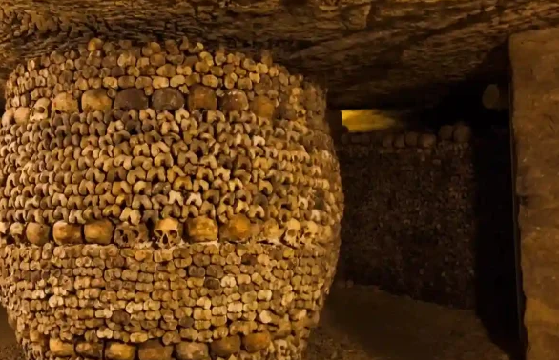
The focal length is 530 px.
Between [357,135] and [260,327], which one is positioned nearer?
[260,327]

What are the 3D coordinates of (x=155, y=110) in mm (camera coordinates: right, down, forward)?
(-582, -328, 2432)

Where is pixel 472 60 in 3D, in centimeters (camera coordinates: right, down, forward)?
(117, -74, 344)

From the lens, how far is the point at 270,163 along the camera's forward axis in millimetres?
2606

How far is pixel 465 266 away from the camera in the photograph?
4.41 meters

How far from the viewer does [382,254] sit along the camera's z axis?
4.94m

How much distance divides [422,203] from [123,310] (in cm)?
303

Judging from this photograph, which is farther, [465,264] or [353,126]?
[353,126]

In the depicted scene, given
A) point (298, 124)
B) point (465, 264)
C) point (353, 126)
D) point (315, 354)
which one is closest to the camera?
point (298, 124)

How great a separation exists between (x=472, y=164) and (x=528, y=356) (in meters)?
1.78

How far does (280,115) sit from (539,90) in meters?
1.41

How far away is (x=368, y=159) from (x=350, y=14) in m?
2.61

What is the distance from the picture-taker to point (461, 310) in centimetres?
438

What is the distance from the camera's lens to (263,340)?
8.32ft

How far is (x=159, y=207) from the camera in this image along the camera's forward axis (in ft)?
7.76

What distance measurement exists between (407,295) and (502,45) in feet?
7.88

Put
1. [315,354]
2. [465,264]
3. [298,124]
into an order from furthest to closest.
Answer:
1. [465,264]
2. [315,354]
3. [298,124]

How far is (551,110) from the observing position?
2991 millimetres

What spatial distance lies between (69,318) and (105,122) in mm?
935

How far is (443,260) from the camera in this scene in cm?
452

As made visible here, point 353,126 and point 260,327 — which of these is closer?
point 260,327

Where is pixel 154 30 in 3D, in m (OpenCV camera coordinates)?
(-0.59, -0.70, 2.45)

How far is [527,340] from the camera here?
120 inches
